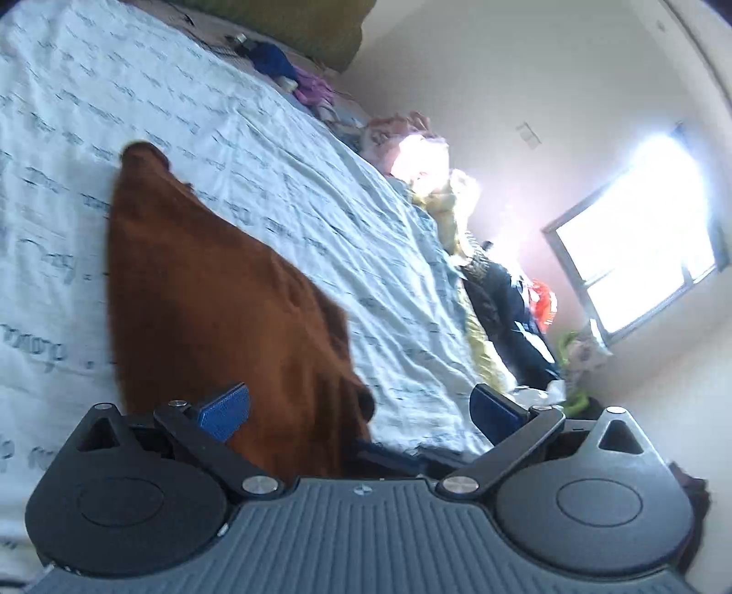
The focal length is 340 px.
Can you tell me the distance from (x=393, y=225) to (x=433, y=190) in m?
0.385

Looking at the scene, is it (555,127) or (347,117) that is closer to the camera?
(347,117)

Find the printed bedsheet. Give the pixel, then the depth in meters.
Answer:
[275,183], 0.452 meters

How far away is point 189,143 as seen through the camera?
1.114 ft

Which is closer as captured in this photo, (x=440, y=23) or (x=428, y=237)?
(x=428, y=237)

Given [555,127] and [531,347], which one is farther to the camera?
[555,127]

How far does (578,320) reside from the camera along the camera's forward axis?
7.212 ft

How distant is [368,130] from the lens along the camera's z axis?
1.138 meters

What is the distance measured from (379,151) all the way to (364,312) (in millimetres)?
754

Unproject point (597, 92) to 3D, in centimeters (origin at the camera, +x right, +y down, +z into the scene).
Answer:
(161.6, -145.9, 154.9)

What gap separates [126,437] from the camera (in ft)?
0.227

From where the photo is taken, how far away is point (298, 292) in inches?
13.02

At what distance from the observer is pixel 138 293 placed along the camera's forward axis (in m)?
0.202

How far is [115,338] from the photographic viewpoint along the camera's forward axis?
17.8 centimetres

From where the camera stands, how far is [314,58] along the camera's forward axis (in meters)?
1.571

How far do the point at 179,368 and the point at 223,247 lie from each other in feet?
0.443

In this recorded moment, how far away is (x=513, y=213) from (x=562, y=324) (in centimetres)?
92.1

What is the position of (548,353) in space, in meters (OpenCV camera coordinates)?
(0.705, 0.178, 1.134)
